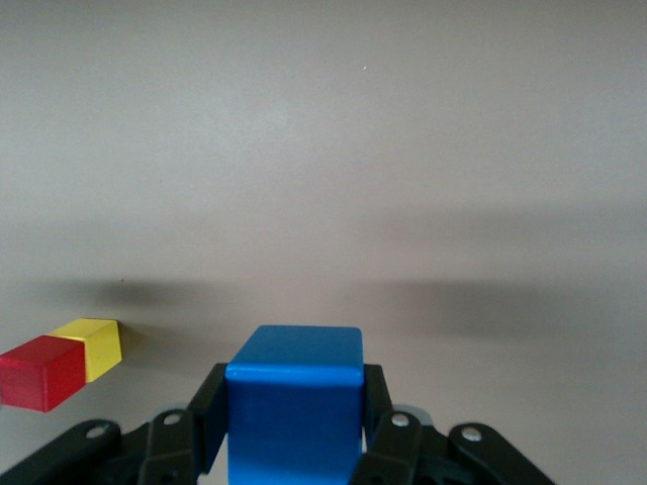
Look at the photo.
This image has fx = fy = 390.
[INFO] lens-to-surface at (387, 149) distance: 35.4 centimeters
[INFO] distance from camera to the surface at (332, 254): 38.1 centimeters
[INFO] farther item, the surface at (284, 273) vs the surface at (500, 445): the surface at (284, 273)
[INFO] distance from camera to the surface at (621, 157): 32.7 centimeters
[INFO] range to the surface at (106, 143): 39.5 centimeters
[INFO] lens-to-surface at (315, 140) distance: 36.3 centimeters
